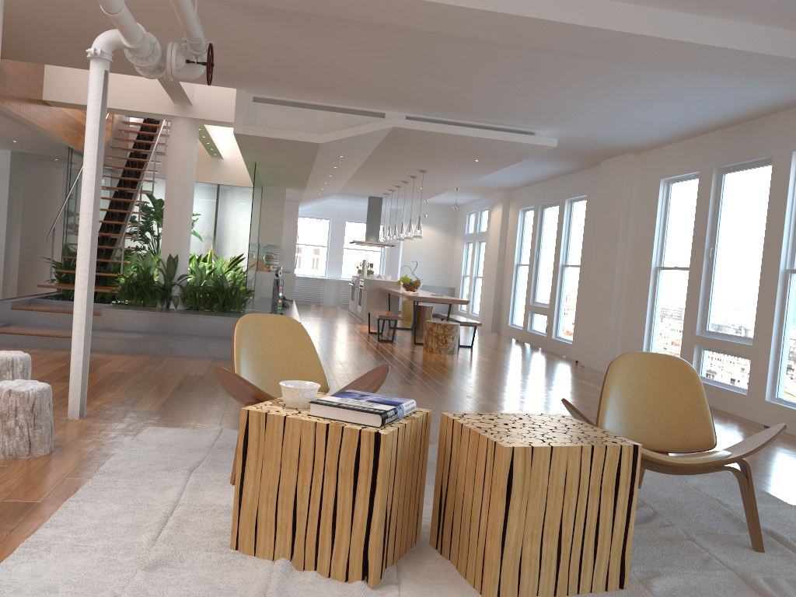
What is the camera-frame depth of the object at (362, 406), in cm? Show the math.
Edge pixels: (313, 400), (406, 415)
True size parallel to the image plane ≈ 34.4 cm
Size in the image = √((406 - 313)² + (415 - 400)²) = 94 px
Focal length ≈ 690 px
Depth = focal length × true size / size in the image = 690 × 34.4 / 94 = 252.5 cm
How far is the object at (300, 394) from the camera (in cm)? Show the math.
Edge pixels: (280, 386), (320, 386)
True size parallel to the image plane ≈ 14.8 cm
Size in the image = 320 - 280 = 40 px
Depth = focal length × true size / size in the image = 690 × 14.8 / 40 = 255.3 cm
